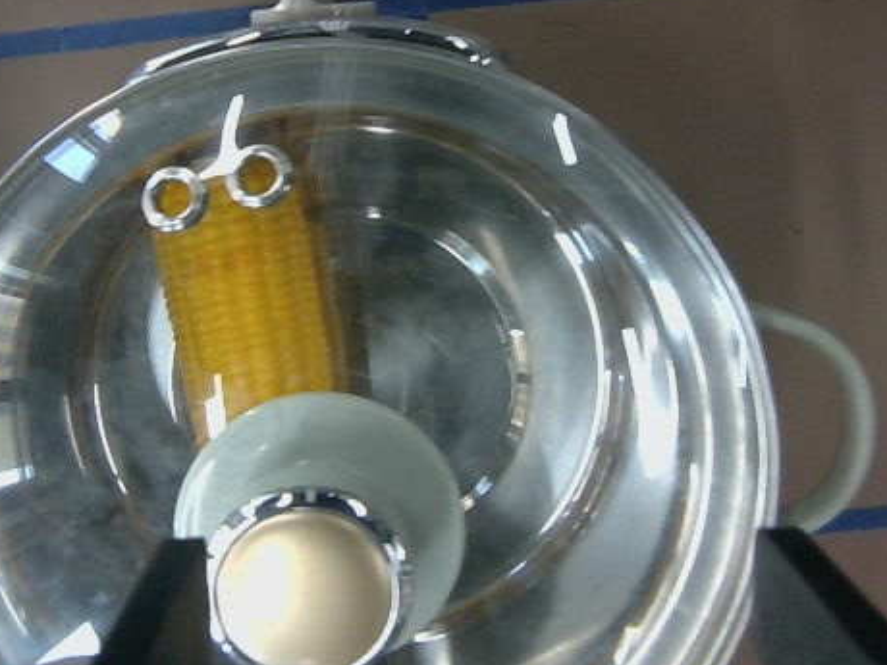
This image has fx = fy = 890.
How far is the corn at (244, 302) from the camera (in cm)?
27.3
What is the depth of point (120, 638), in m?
0.109
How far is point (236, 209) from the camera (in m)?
0.260
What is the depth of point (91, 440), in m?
0.274
